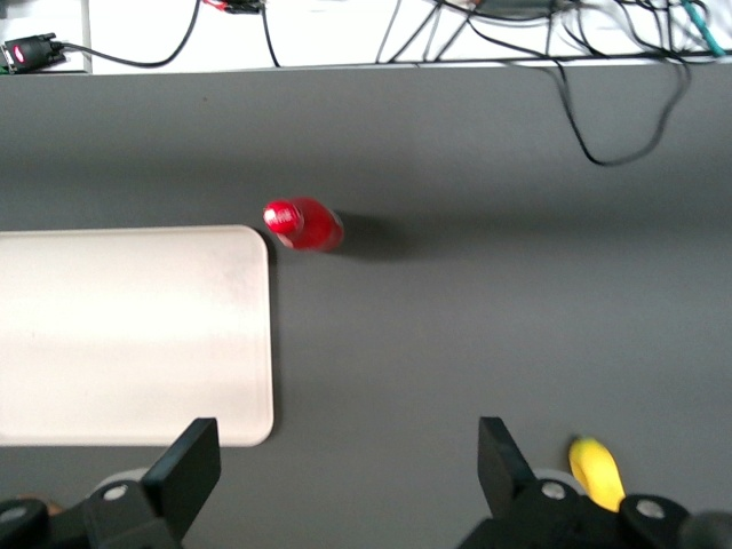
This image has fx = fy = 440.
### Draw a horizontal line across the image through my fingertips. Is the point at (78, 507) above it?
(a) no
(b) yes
a

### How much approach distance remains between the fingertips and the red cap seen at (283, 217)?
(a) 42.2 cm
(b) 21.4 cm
b

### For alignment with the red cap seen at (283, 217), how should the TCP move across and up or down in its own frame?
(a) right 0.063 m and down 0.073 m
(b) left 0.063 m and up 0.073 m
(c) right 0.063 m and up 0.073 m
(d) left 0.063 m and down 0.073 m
b

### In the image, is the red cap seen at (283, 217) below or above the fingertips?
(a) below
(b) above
b

